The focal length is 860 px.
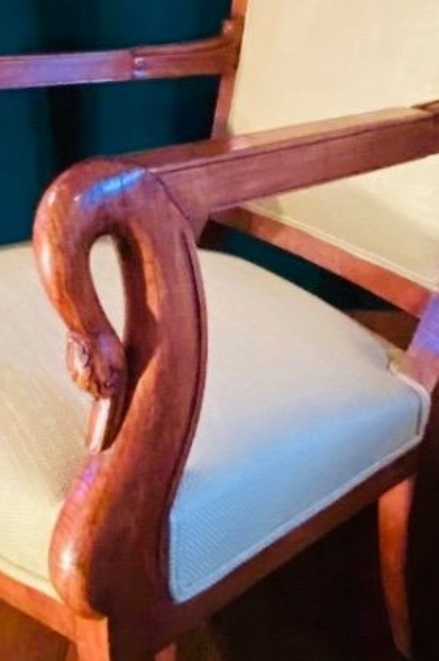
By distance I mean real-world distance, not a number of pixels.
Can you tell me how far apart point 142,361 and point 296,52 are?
559 millimetres

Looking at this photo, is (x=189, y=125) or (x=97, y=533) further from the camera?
(x=189, y=125)

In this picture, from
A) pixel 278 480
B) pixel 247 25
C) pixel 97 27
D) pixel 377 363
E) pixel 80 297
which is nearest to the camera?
pixel 80 297

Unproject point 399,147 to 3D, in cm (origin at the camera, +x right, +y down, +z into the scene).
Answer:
(13, -14, 65)

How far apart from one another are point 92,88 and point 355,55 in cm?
70

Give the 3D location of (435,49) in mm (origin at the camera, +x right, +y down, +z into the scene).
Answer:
(205, -268, 820)

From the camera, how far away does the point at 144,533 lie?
59cm

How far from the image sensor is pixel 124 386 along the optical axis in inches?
21.0

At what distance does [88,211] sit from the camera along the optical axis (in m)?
0.47

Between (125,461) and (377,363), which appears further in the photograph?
(377,363)

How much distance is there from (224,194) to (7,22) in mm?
1062

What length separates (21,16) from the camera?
56.9 inches

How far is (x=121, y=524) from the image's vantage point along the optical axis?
569 millimetres

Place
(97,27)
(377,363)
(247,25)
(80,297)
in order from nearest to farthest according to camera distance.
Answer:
(80,297) → (377,363) → (247,25) → (97,27)

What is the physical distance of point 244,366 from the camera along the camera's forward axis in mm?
738

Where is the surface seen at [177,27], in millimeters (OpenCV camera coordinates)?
(-70, -503, 1437)

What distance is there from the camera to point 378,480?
804mm

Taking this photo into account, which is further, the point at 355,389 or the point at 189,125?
the point at 189,125

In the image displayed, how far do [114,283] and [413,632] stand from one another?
0.56 m

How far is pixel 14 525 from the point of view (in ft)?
1.99

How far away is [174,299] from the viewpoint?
0.53 metres

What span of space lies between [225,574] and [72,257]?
0.32m

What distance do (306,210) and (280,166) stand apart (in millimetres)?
382
